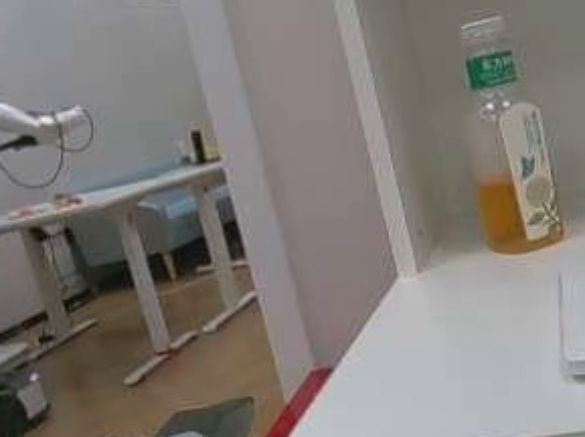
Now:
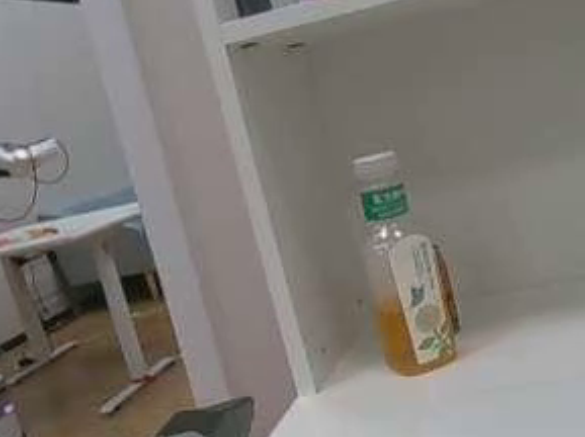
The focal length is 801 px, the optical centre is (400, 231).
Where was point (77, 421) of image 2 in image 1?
[99, 394]
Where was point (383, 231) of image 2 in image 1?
[490, 102]
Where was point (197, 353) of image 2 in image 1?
[267, 264]
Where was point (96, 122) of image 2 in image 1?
[113, 104]
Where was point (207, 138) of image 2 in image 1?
[282, 36]
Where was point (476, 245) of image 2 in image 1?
[564, 145]
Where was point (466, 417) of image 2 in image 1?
out of view
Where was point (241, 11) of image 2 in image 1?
out of view
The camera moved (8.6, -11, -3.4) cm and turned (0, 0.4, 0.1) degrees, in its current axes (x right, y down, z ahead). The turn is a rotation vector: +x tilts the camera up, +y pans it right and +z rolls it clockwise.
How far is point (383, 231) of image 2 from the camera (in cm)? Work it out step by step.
Match in image 1: (490, 102)
Lens distortion: small
Corrected for the turn = (490, 102) rotated by (0, -0.4, -0.1) degrees = (484, 102)
Disparity in y = 102 − 231 = -129 px
Pixels from centre = 102 − 231 = -129 px
Depth = (focal length × move down − pixels from centre × move ahead) / disparity = (801 × (-11) − (-129) × (-3.4)) / (-129) = (-8811 − 438.6) / (-129) = -9249.6 / (-129) = 71.7 cm
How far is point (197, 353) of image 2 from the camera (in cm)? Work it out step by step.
Match in image 1: (267, 264)
Lens distortion: small
Corrected for the turn = (267, 264) rotated by (0, -0.4, -0.1) degrees = (261, 264)
Disparity in y = 264 − 353 = -89 px
Pixels from centre = 264 − 231 = 33 px
Depth = (focal length × move down − pixels from centre × move ahead) / disparity = (801 × (-11) − 33 × (-3.4)) / (-89) = (-8811 − (-112.2)) / (-89) = -8698.8 / (-89) = 97.7 cm
